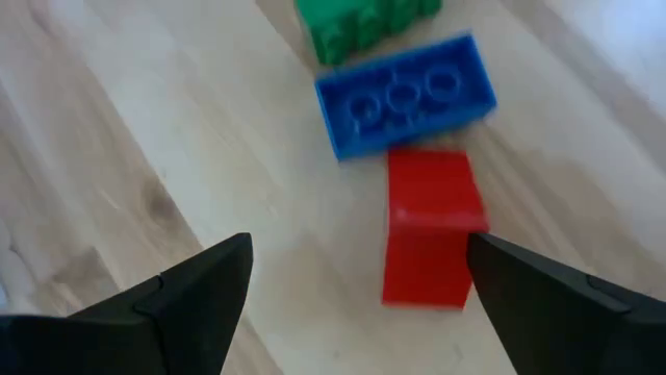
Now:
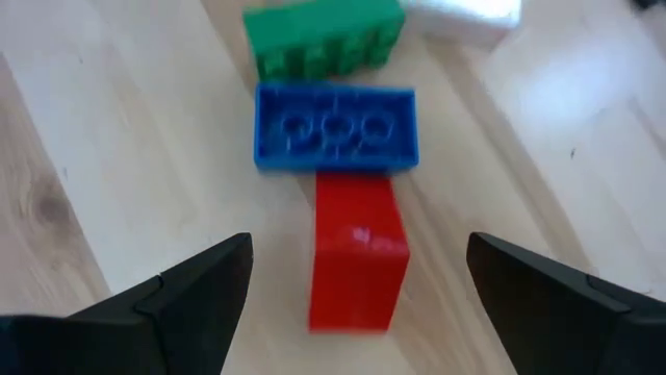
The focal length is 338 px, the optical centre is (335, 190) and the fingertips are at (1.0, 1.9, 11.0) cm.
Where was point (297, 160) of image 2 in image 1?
[369, 142]
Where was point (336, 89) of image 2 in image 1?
[392, 58]
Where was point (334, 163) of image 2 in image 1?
[406, 132]
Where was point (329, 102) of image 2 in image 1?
[388, 75]
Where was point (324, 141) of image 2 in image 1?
[392, 113]
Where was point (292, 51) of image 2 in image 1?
[345, 15]
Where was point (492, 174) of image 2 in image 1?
[581, 104]
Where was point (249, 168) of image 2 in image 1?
[329, 159]
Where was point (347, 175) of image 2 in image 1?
[420, 142]
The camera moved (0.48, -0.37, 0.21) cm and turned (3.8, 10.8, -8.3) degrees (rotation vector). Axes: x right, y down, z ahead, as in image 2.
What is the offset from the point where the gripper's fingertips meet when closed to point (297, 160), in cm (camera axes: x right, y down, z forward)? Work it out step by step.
In image 1: (369, 142)
Lens distortion: small
Corrected for the turn = (369, 142) rotated by (-3.8, -10.8, 8.3) degrees = (310, 166)
Disparity in x = 310 - 297 = 13 px
Pixels from centre = 310 - 335 = -25 px
Depth = (focal length * move right - pixels from centre * move ahead) / disparity = (338 * 0.48 - (-25) * 0.21) / 13 = (162.24 - (-5.25)) / 13 = 167.49 / 13 = 12.9 cm
Right of the camera = (x - centre x) * depth / focal length = (297 - 335) * 12.9 / 338 = -1.5 cm
Down from the camera = (y - centre y) * depth / focal length = (160 - 190) * 12.9 / 338 = -1.1 cm
Offset = (right, down, depth) - fingertips = (-1.5, -1.1, 12.9) - (1.0, 1.9, 11.0) = (-2.5, -3.0, 1.9) cm
Between the fingers? no
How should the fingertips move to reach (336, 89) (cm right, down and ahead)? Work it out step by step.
In image 1: (392, 58)
Lens distortion: small
Corrected for the turn = (392, 58) rotated by (-3.8, -10.8, 8.3) degrees = (343, 90)
Disparity in x = 343 - 336 = 7 px, too small to triangulate
Depth: about 13.2 cm
Right of the camera = (x - centre x) * depth / focal length = (336 - 335) * 13.2 / 338 = 0.0 cm
Down from the camera = (y - centre y) * depth / focal length = (89 - 190) * 13.2 / 338 = -3.9 cm
Offset = (right, down, depth) - fingertips = (0.0, -3.9, 13.2) - (1.0, 1.9, 11.0) = (-1.0, -5.8, 2.2) cm
Between the fingers? no
